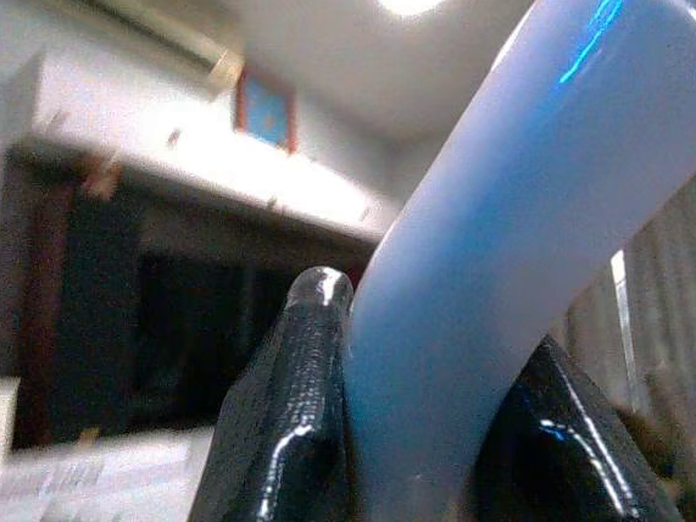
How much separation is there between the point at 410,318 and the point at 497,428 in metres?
0.018

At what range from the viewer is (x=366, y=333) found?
6.6 cm

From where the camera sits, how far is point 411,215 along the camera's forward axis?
0.065 m

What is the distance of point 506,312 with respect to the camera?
6.0 cm

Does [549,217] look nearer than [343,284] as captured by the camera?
Yes

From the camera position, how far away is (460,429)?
2.51 inches

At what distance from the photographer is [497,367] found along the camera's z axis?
0.204 feet

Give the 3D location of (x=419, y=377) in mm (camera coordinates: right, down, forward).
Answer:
(9, 15, 62)

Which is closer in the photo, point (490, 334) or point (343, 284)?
point (490, 334)

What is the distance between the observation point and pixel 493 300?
6.0 cm

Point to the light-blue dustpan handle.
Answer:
[512,177]

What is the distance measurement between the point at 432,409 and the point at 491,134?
0.035 metres

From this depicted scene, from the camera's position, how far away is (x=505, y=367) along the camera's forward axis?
2.45 inches

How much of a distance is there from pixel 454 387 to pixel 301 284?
3.0 centimetres

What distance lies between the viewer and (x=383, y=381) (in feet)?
0.209

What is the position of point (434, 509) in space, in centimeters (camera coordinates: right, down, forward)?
(1.2, 3.3, 6.7)

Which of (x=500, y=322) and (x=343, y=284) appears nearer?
(x=500, y=322)

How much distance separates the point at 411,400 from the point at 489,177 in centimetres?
2.9
